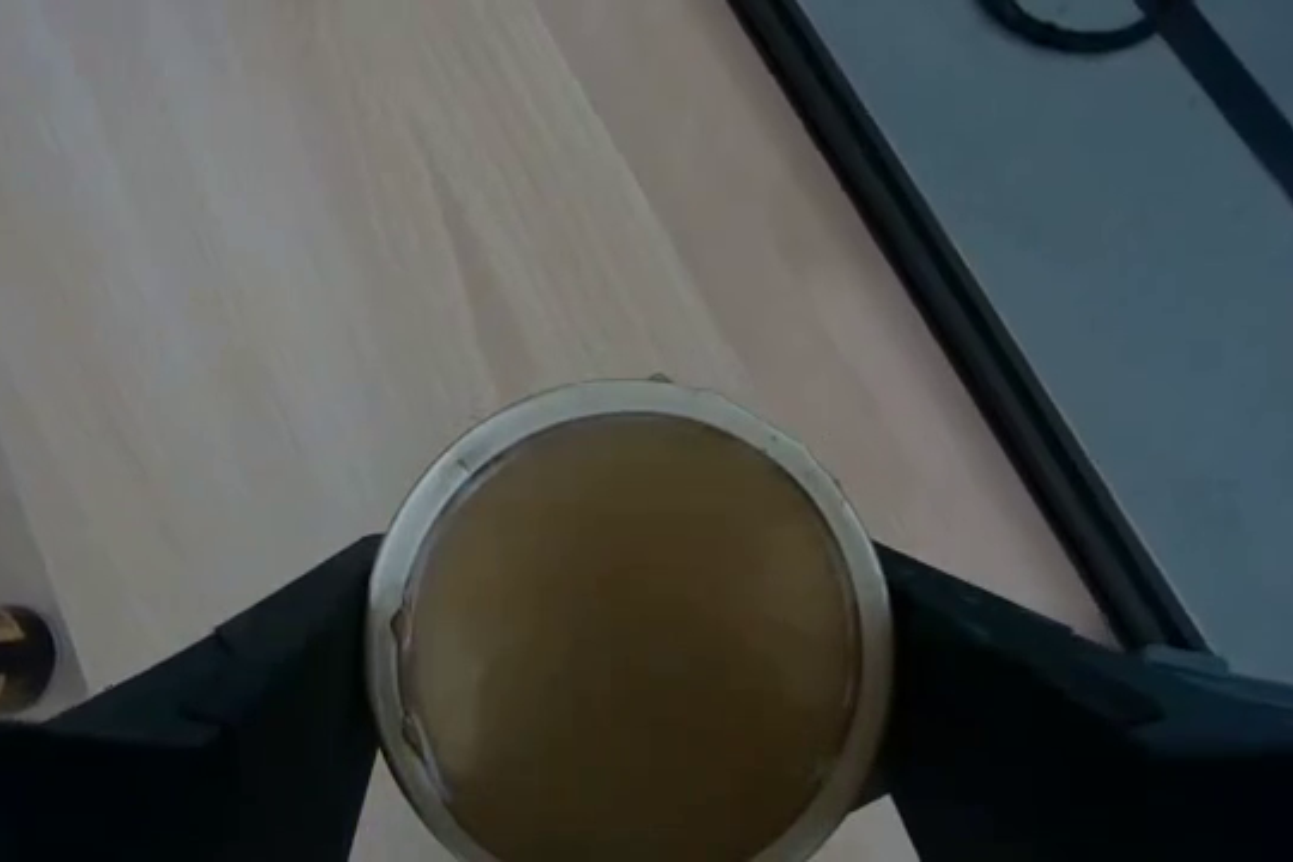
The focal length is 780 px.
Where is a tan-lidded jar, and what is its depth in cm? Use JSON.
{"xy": [633, 611], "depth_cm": 8.6}
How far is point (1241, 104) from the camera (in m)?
1.189
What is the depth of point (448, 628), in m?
0.086
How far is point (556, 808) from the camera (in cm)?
8.3
